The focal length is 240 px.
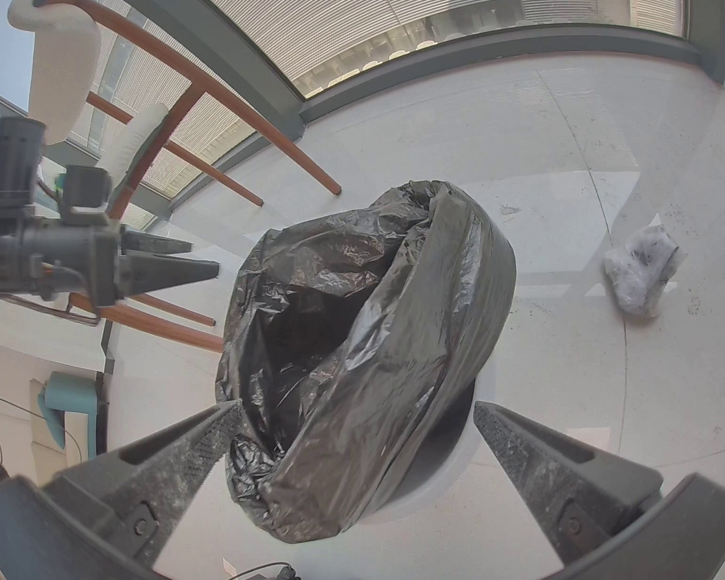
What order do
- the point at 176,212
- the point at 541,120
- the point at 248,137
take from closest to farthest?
the point at 541,120, the point at 248,137, the point at 176,212

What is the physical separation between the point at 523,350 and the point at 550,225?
0.640ft

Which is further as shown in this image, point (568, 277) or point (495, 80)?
point (495, 80)

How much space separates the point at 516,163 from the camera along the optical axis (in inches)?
14.18

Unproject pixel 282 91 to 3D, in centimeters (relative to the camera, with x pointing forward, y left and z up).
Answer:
(67.0, 27.4, 68.4)

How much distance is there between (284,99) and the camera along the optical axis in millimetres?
682

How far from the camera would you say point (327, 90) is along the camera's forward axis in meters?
0.717

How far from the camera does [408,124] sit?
20.58 inches

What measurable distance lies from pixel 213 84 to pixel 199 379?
2.510ft

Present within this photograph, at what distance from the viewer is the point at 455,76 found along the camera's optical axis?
48.7 cm

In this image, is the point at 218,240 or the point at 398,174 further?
the point at 218,240

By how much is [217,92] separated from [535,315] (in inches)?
24.03

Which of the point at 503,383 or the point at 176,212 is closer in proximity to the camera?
the point at 503,383

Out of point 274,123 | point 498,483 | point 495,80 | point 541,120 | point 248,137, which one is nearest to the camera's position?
point 498,483

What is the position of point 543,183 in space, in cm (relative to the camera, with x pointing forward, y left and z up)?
(32.8, -30.1, 17.4)

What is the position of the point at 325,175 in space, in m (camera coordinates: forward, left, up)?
(0.512, 0.083, 0.255)

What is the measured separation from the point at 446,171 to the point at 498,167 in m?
0.100

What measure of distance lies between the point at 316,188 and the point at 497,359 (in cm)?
57.8

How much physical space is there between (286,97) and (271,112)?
0.094 metres

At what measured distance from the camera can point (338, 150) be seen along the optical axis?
633 millimetres

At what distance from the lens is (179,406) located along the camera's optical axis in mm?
674

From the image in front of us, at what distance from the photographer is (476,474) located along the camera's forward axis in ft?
0.879

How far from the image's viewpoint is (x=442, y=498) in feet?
0.904
